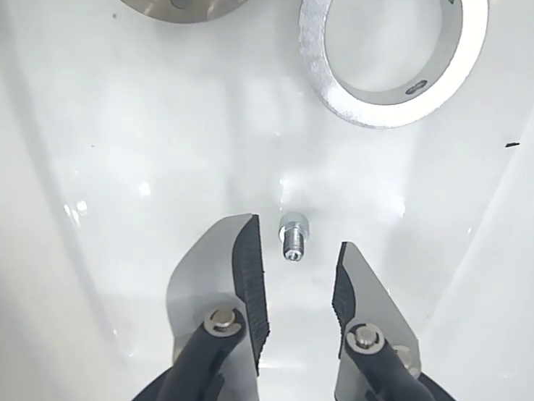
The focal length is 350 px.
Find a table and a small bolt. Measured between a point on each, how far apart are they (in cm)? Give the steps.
Table: at (60, 154), depth ≈ 12.8 cm
Small bolt: at (291, 234), depth ≈ 13.7 cm
Gap in the image plane ≈ 9.3 cm
Depth gap = 13.7 - 12.8 = 0.9 cm
Distance = sqrt(gap in the image plane^2 + depth gap^2) = sqrt(9.3^2 + 0.9^2) = 9.3 cm
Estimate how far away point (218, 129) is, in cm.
12.2
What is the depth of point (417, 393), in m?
0.076
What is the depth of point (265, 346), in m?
0.197
